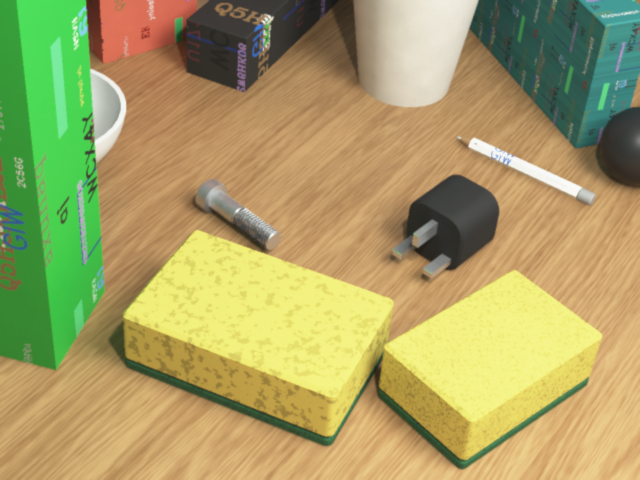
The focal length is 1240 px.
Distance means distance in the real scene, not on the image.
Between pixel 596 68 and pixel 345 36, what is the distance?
0.200 m

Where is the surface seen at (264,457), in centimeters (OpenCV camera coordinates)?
(-2.6, 10.3, 58.7)

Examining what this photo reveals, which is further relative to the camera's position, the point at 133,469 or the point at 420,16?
the point at 420,16

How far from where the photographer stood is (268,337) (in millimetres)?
594

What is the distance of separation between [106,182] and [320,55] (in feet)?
0.654

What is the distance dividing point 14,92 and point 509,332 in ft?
0.860

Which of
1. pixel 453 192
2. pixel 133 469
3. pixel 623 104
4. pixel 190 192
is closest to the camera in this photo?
pixel 133 469

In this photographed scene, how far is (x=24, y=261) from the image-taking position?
57.5 cm

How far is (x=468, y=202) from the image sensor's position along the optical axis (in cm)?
68.2

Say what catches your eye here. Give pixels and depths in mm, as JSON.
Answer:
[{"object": "bolt", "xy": [235, 213], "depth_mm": 701}, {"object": "sponge", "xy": [487, 367], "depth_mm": 589}]

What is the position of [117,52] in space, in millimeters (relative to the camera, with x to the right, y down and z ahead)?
(-136, -126, 832)

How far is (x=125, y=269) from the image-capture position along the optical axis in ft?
2.230

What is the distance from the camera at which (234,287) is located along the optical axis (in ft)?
2.031

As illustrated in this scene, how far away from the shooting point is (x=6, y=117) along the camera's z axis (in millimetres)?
522

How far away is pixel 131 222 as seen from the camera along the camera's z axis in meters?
0.710

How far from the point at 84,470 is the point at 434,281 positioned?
0.224 meters

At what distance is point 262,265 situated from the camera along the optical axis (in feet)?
2.076

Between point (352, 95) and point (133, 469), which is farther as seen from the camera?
point (352, 95)
